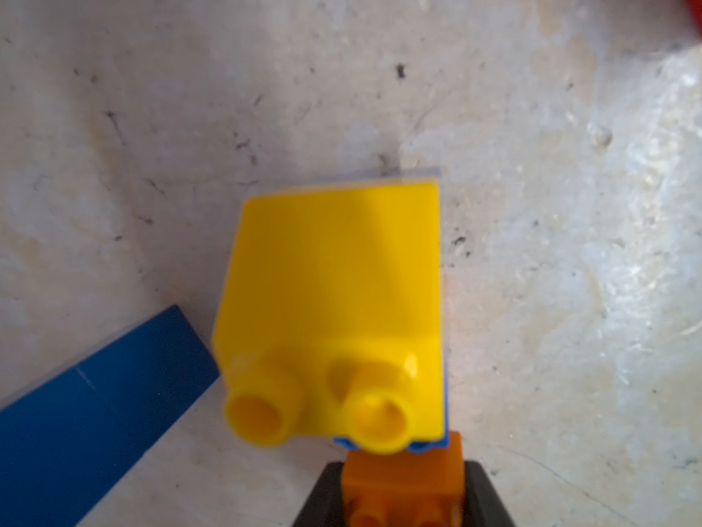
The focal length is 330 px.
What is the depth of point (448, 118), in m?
0.090
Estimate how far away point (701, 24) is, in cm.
7.6
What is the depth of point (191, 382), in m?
0.120
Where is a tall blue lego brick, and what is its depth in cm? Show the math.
Position in the image: (19, 477)
Edges: (21, 397), (89, 509)
Span in pixels = sqrt((89 - 21)**2 + (509 - 397)**2) = 131 px
Real span ~ 3.1 cm
Depth = focal length * real span / span in pixels = 330 * 3.1 / 131 = 7.8 cm
